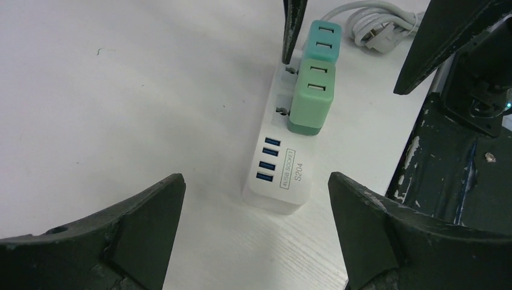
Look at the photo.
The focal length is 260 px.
Input: If the gripper moves 5 cm in the direction it points, is it still short of the socket strip, or not? Reply YES or NO.
Output: NO.
Input: Which way, and how far, should the hand shift sideways to be centered on the teal plug near (324,37) in cm?
Output: Right: 5.4 cm.
Input: I need to line up with the green plug near (313,95). How far sideways in cm?
Output: Right: 3.9 cm.
